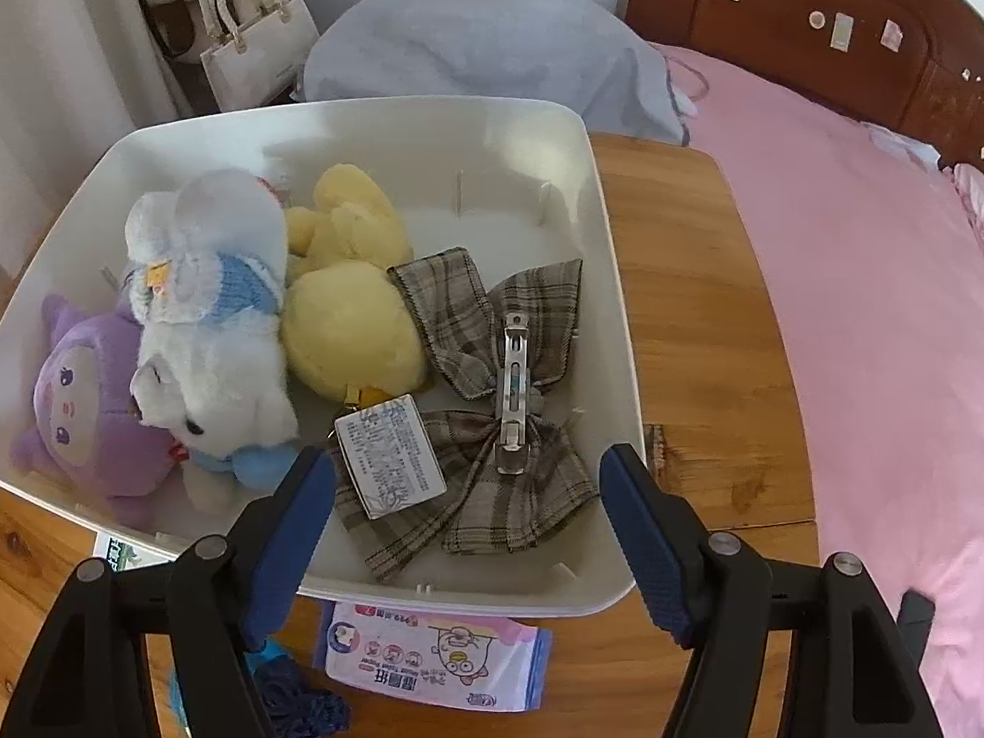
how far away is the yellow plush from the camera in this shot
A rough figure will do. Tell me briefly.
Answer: I'd say 183 mm.
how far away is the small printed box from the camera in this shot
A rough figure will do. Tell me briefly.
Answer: I'd say 164 mm.
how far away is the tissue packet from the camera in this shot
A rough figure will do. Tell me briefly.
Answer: I'd say 126 mm.
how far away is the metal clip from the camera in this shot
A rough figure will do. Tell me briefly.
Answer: I'd say 201 mm.
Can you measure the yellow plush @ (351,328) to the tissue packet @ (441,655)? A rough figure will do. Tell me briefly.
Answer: 130 mm or so.
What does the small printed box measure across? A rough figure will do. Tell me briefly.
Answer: Just about 33 mm.
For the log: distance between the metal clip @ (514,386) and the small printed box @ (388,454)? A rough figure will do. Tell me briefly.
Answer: Around 66 mm.
